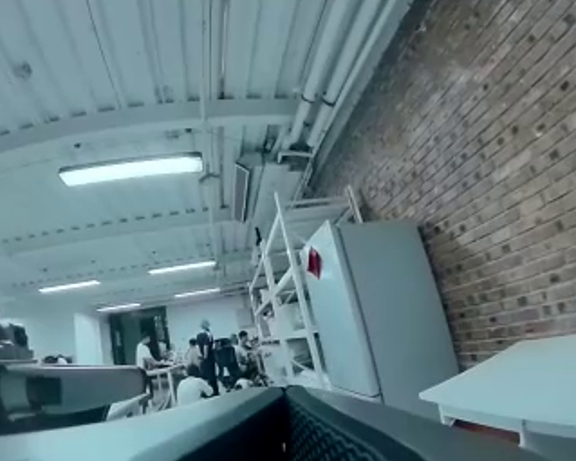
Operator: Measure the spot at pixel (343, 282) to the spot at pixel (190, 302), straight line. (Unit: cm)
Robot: Best guess: 411.8 centimeters.
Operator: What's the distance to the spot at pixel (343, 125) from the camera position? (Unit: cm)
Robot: 220.3 centimeters, roughly.
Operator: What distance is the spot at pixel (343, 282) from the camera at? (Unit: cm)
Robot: Looks like 122.0 centimeters.
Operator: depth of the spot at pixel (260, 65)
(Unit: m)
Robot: Somewhere near 1.923 meters.
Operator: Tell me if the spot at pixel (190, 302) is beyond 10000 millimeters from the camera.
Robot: no
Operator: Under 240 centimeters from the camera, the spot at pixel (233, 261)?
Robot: no
